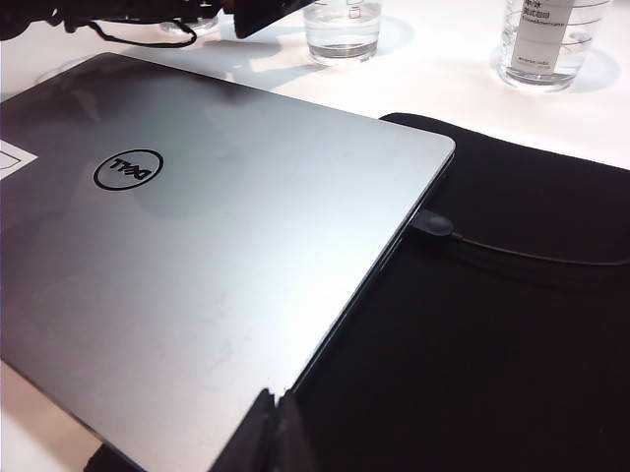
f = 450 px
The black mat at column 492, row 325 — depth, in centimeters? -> Around 19.9 cm
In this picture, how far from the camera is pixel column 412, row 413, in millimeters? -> Around 173 mm
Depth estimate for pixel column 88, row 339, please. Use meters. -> Around 0.183 m
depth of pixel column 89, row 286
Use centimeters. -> Around 20.3 cm
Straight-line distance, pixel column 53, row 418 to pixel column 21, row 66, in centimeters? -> Around 39.1 cm
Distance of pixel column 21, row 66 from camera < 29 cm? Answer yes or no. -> No
